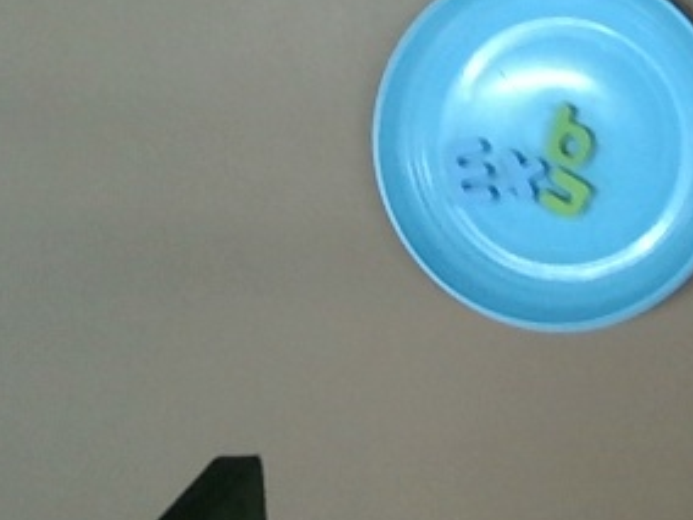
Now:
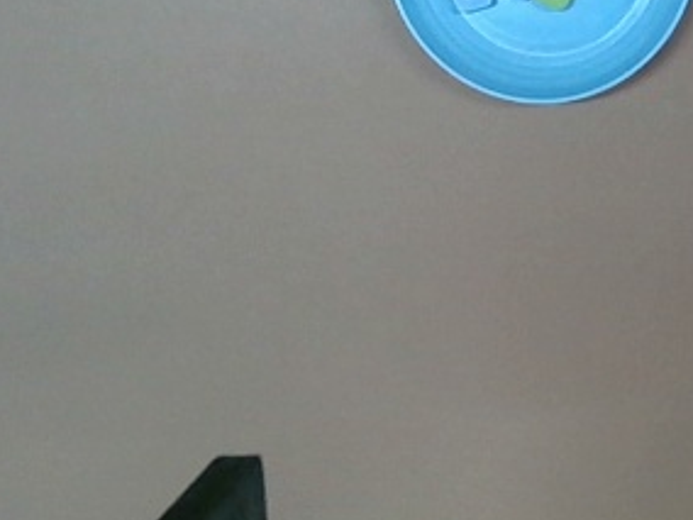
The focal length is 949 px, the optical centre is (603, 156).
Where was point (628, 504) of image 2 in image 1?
out of view
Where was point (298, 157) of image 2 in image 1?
[266, 341]
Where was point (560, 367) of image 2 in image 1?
out of view
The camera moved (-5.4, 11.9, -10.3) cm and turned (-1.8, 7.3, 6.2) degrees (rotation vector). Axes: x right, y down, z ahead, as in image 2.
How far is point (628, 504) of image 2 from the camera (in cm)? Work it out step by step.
Same point in image 1: out of view, so can't triangulate
Depth by eye ≈ 67.8 cm
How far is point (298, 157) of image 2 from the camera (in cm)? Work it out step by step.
Same point in image 1: (266, 341)
Lens distortion: small
Without the rotation = (266, 341) rotated by (1.8, -7.3, -6.2) degrees = (148, 363)
Disparity in y = 363 - 157 = 206 px
Pixels from centre = 363 - 156 = 207 px
Depth = (focal length · move down - pixels from centre · move ahead) / disparity = (949 · 11.9 - 207 · (-10.3)) / 206 = (11293.1 - (-2132.1)) / 206 = 13425.2 / 206 = 65.2 cm
